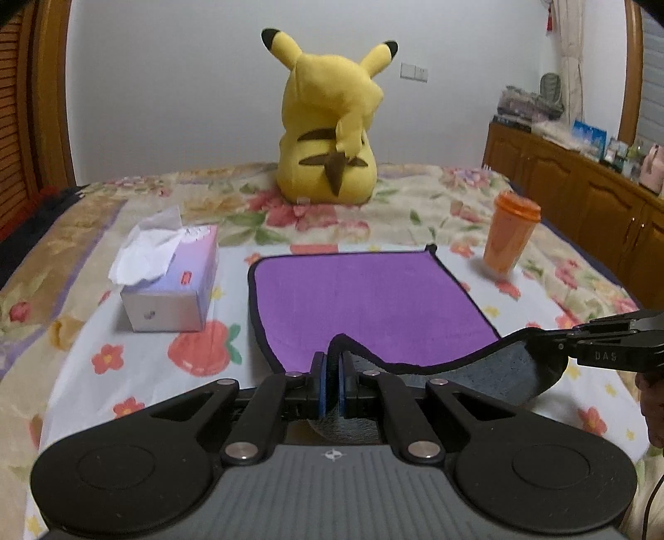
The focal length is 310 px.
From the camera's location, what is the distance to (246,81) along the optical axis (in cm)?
128.2

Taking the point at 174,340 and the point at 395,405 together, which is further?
the point at 174,340

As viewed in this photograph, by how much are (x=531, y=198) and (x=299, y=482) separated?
73.37 inches

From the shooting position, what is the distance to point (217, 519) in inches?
1.48

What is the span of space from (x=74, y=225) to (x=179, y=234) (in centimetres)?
38.2

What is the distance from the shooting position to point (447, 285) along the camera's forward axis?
1.428 feet

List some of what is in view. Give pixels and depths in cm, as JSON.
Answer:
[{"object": "grey underside", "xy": [477, 378], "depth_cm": 23.1}, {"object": "purple towel", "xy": [365, 299], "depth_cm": 38.9}, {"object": "wooden cabinet", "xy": [581, 183], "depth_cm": 106.7}, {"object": "orange lidded cup", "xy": [511, 237], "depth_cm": 42.5}, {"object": "tissue box", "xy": [170, 283], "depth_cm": 28.8}, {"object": "yellow plush toy", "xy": [332, 125], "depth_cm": 60.6}]

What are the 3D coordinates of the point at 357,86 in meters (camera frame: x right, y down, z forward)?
(0.045, -0.415, 0.541)

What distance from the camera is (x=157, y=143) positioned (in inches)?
53.03

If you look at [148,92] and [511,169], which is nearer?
[148,92]

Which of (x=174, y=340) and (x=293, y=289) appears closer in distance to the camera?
(x=174, y=340)

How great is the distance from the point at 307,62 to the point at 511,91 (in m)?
1.644

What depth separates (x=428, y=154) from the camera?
1.743 metres

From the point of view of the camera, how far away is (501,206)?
41.5cm

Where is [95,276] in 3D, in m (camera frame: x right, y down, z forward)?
(-0.386, -0.018, 0.385)

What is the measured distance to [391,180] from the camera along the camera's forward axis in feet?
2.907

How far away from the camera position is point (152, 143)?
133.6cm

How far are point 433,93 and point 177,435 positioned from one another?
1.961 metres
